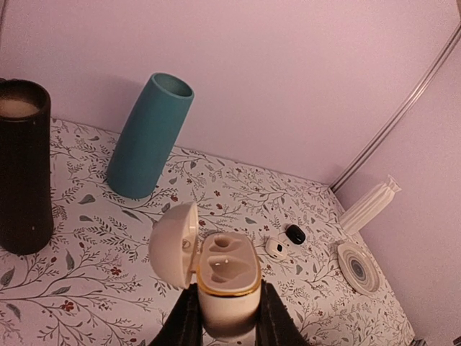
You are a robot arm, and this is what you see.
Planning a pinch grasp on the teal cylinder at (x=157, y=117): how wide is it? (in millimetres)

82mm

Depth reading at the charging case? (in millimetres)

82mm

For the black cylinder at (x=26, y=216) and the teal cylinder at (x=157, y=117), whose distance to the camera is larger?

the teal cylinder

